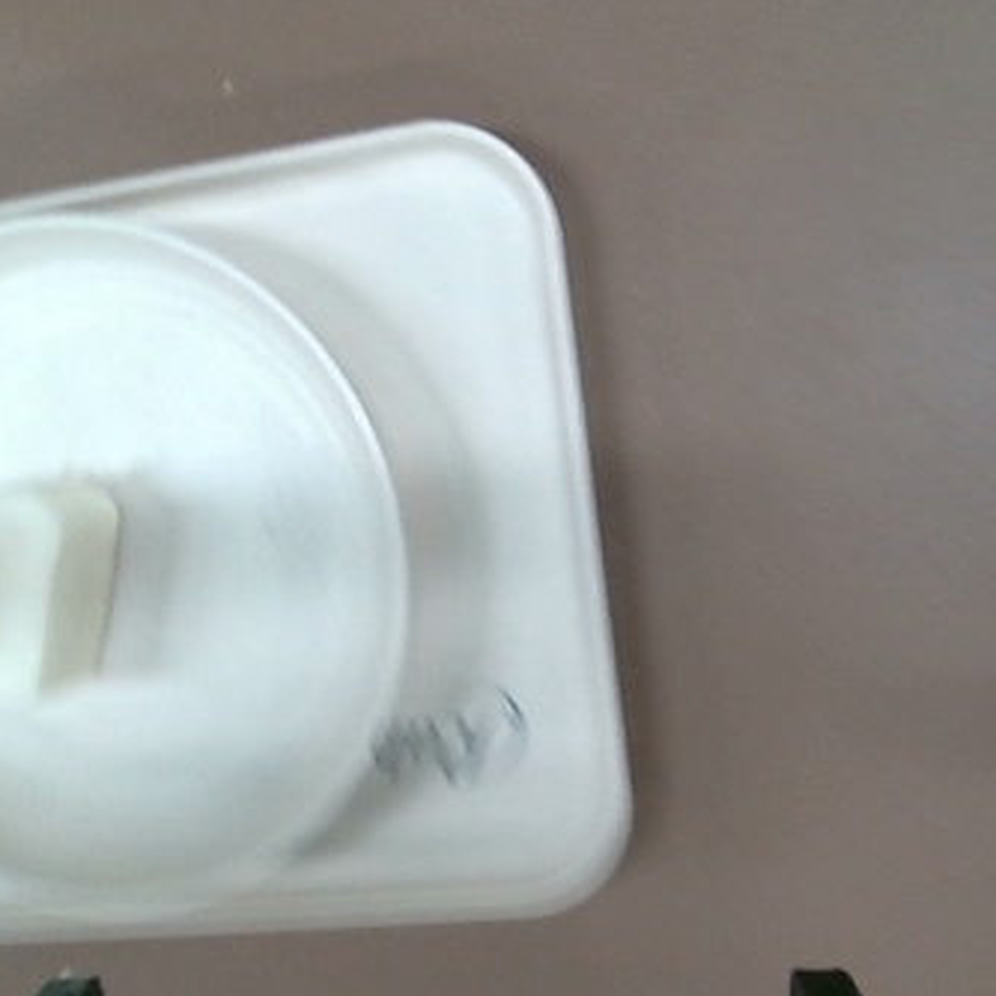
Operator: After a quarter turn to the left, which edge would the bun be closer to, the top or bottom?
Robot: Bottom.
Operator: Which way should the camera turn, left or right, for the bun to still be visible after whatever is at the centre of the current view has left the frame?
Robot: Left.
